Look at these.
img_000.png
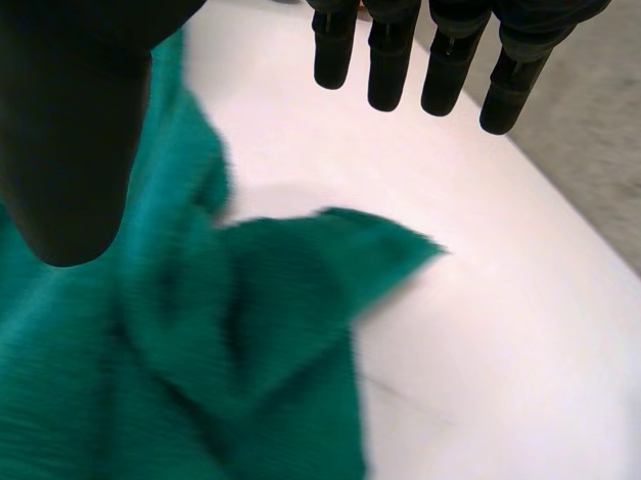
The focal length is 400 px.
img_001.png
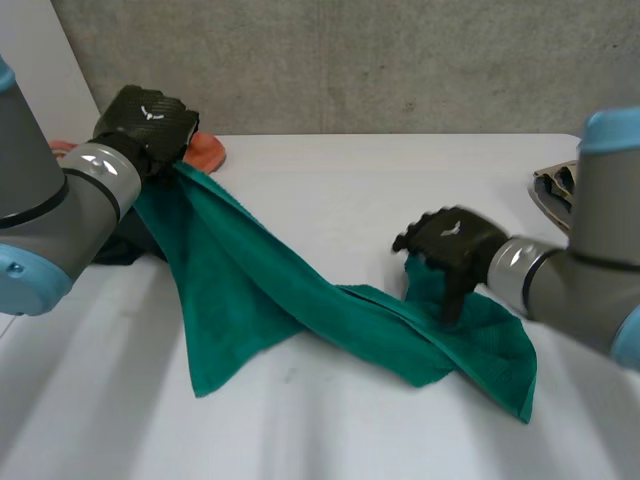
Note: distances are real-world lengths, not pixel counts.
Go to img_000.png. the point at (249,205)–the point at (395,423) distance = 165 millimetres.
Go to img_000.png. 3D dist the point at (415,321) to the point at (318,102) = 241 millimetres.
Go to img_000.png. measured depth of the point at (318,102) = 405 millimetres.
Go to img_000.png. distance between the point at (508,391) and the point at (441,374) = 62 millimetres.
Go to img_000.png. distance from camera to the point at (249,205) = 280 millimetres.
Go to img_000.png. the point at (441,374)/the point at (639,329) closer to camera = The point at (441,374).
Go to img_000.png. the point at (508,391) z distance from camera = 287 millimetres.
